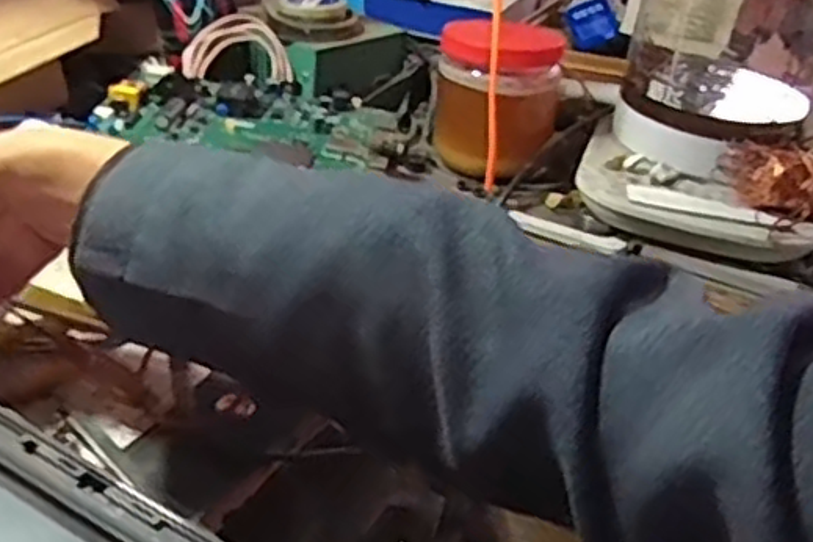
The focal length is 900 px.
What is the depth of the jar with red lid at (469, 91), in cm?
68.8
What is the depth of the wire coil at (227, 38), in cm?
71.8
